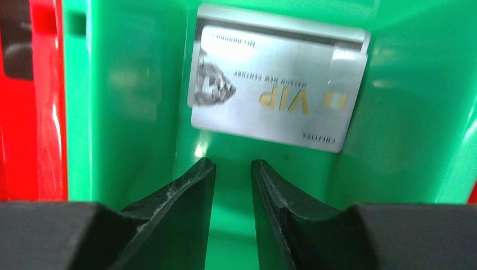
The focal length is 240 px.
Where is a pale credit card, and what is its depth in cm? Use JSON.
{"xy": [277, 82], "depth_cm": 12.8}
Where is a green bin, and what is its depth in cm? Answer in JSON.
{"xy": [404, 161], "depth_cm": 9.2}
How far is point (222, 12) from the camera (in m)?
0.123
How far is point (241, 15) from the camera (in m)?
0.122
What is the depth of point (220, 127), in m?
0.138
